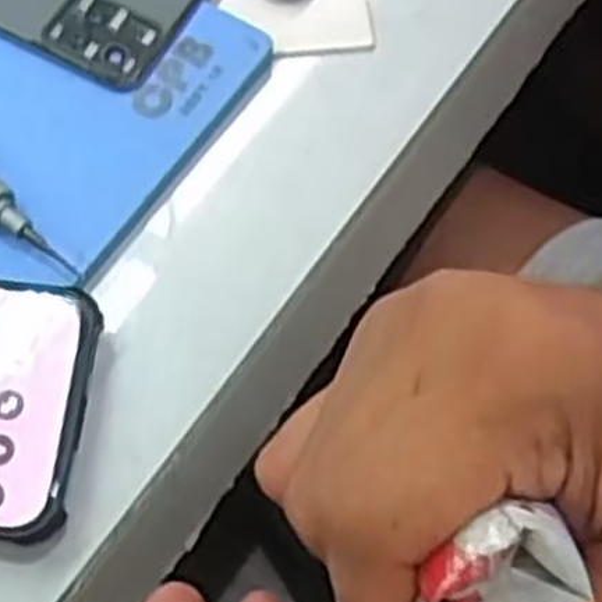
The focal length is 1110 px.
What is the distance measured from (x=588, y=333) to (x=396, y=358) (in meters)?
0.039

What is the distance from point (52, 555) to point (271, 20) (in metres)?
0.205

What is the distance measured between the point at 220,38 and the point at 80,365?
0.439 feet

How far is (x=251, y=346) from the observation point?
36.2 centimetres

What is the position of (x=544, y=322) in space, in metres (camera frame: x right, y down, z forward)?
(0.047, 0.004, 0.222)

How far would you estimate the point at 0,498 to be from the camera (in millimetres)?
323

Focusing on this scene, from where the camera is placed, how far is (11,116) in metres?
0.382

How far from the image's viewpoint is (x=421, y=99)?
0.404m

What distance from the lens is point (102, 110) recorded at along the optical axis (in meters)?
0.387

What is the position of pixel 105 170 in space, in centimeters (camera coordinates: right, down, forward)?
(-6.7, -4.5, 37.5)

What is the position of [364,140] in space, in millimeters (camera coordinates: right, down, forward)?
(23, -58, 399)

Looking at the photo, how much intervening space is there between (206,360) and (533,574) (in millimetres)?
164

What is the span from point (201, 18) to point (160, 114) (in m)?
0.043

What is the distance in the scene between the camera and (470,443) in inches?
8.49

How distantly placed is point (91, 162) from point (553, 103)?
65.8cm

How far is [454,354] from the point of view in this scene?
227mm

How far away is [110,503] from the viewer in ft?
1.112

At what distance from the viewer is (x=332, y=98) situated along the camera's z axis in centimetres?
40.5
